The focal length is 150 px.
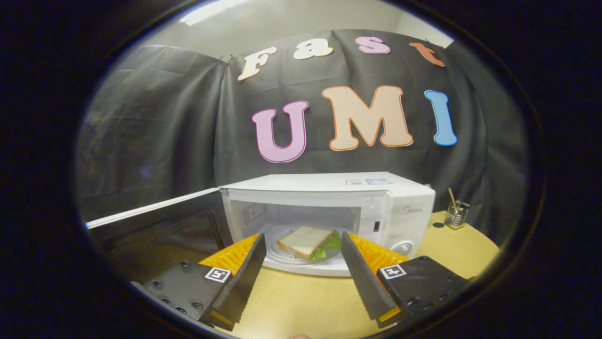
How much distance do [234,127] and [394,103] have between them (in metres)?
0.793

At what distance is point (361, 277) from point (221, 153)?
2.851ft

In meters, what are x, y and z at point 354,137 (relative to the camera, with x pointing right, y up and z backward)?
(0.207, 0.155, -0.544)

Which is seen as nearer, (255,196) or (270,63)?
(255,196)

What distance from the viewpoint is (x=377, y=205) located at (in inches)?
7.74

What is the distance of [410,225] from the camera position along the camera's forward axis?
0.171m

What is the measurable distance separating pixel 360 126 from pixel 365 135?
1.80 inches

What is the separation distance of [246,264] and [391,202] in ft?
0.640

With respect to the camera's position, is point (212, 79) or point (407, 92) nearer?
point (407, 92)

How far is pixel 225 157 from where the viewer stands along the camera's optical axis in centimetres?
75.4

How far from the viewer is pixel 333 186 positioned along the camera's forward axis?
25.9 cm

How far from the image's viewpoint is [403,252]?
0.172m

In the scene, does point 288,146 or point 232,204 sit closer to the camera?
point 232,204

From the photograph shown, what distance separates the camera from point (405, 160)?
0.488m

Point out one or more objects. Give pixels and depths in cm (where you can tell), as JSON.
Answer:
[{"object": "sandwich", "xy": [305, 240], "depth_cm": 33.1}, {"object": "glass plate", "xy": [282, 256]}, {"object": "glass jar", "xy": [457, 215]}, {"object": "white microwave", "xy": [328, 189], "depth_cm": 23.4}, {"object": "wooden table", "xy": [305, 297]}]

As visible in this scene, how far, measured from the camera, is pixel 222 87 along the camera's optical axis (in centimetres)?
75.2

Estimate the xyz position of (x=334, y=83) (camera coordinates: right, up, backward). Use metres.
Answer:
(0.149, 0.453, -0.547)

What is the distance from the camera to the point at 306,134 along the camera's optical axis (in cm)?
60.1
